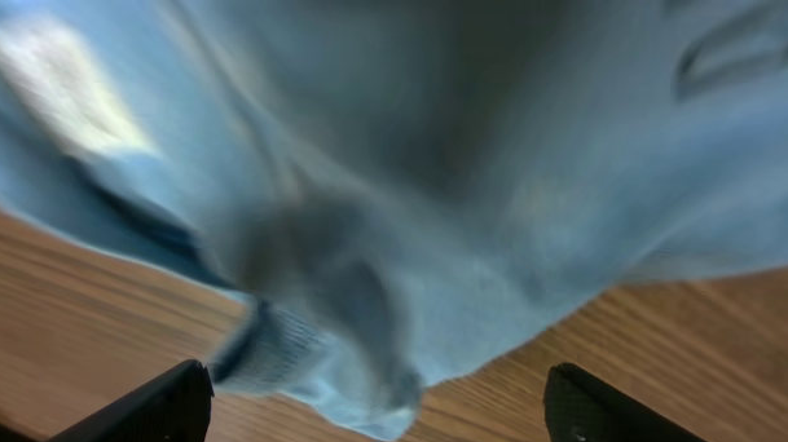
How far past the fingertips, in the pointing direction, is the small white tag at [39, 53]? Report lengths in inches. Number only.
=> 2.4
How far to the side of the end effector does the small white tag lie? Report lengths in inches. Number only. Use signs: + is left.
=> 3.9
In the wrist-mounted camera's picture, how far above or below the tool's aim does the small white tag appear? Report lengths in inches. Number only. Use signs: + is up.
=> 2.7
